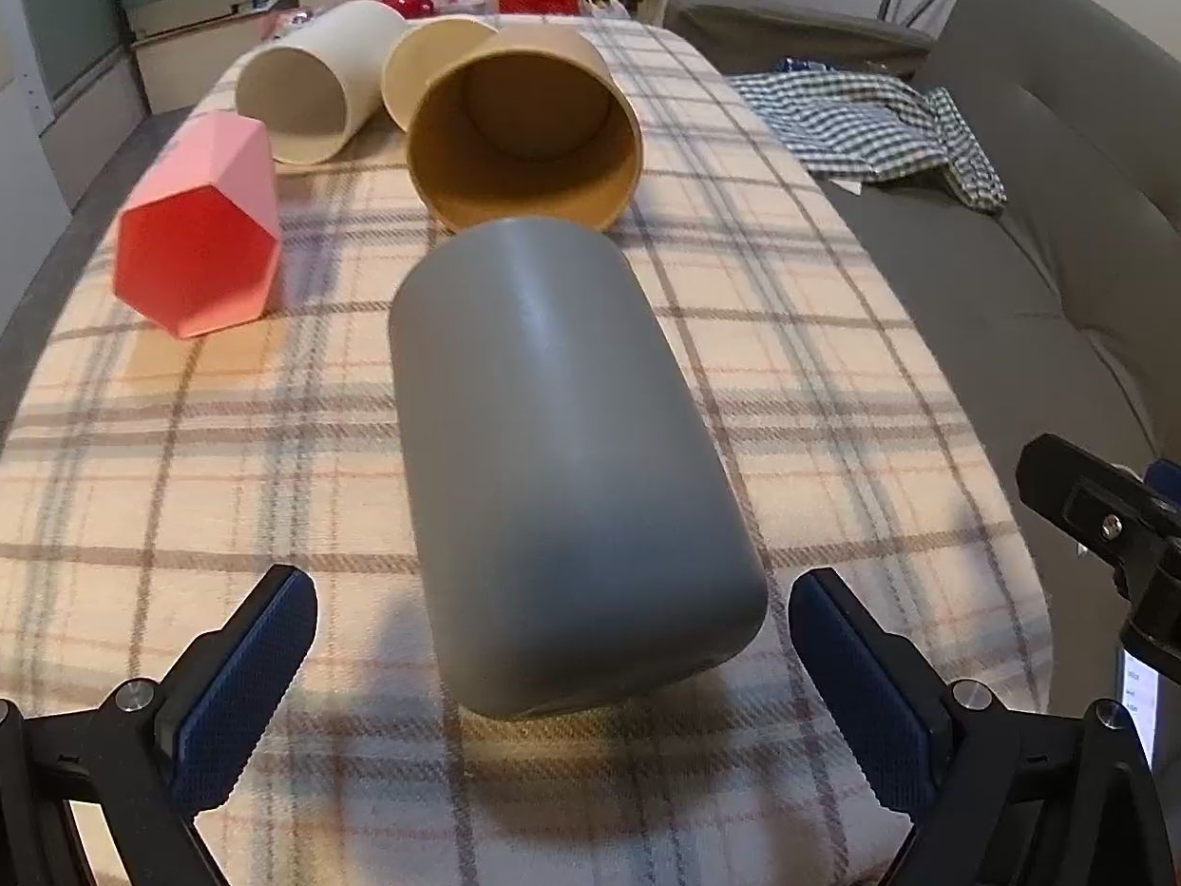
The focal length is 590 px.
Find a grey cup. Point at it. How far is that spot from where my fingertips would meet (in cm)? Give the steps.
Where the fingertips would meet: pixel (551, 559), depth: about 13.1 cm
Grey cup: pixel (565, 460), depth: about 9.9 cm
Ahead = object depth - fingertip depth = 9.9 - 13.1 = -3.2 cm
Right of the fingertips: about 0.3 cm
Down from the fingertips: about -2.6 cm
Straight-line distance = sqrt(ahead^2 + right^2 + down^2) = sqrt((-3.2)^2 + 0.3^2 + (-2.6)^2) = 4.1 cm
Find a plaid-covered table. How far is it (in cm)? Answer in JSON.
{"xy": [195, 441], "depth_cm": 16.9}
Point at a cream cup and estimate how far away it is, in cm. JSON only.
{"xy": [318, 89], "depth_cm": 25.9}
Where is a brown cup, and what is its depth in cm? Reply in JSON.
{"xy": [523, 137], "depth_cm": 27.0}
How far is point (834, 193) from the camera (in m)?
0.676
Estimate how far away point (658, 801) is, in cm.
11.7
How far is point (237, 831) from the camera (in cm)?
10.0
